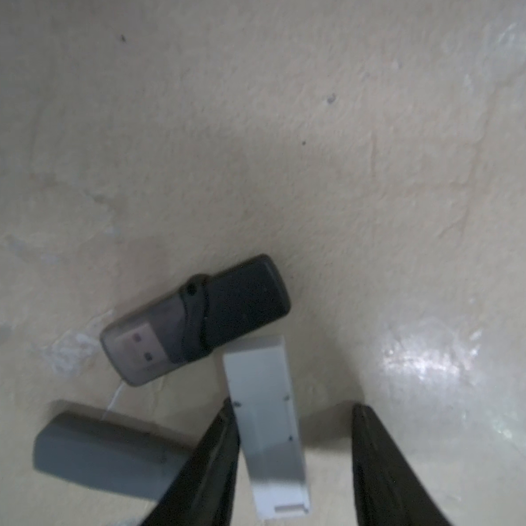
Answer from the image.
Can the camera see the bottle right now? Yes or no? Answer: No.
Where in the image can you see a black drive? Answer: (205, 317)
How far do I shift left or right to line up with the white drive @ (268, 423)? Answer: Left by 0.9 cm.
